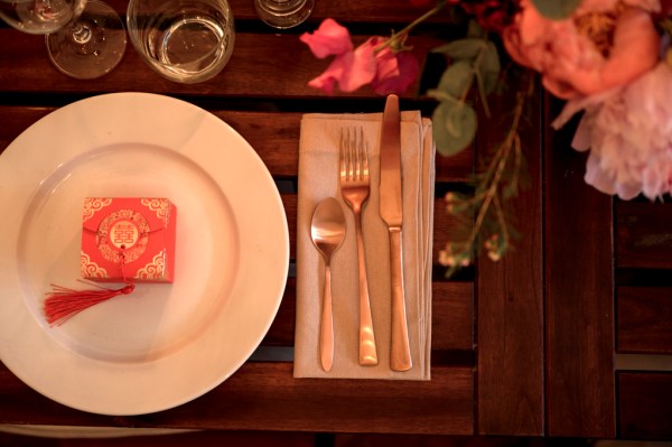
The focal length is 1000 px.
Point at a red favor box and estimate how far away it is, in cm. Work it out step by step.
Position in the image: (128, 240)
Edges: (82, 239), (174, 241)
Span in pixels = sqrt((174 - 82)^2 + (241 - 239)^2) = 92 px
Actual span ≈ 7.6 cm
Distance = focal length * actual span / span in pixels = 1000 * 7.6 / 92 = 82.6 cm
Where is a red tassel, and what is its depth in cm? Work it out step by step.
Position in the image: (77, 300)
Edges: (45, 309), (134, 285)
Span in pixels = sqrt((134 - 45)^2 + (309 - 285)^2) = 92 px
Actual span ≈ 7.8 cm
Distance = focal length * actual span / span in pixels = 1000 * 7.8 / 92 = 84.8 cm
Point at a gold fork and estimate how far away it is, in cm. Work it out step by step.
Position in the image: (355, 203)
Edges: (351, 129), (369, 364)
Span in pixels = sqrt((369 - 351)^2 + (364 - 129)^2) = 236 px
Actual span ≈ 20.3 cm
Distance = focal length * actual span / span in pixels = 1000 * 20.3 / 236 = 86.0 cm
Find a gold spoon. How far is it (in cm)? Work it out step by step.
Position in the image: (326, 247)
Edges: (326, 370), (328, 197)
Span in pixels = sqrt((328 - 326)^2 + (370 - 197)^2) = 173 px
Actual span ≈ 14.7 cm
Distance = focal length * actual span / span in pixels = 1000 * 14.7 / 173 = 85.0 cm
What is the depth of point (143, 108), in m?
0.852
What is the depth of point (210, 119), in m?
0.847
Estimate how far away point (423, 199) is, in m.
0.858
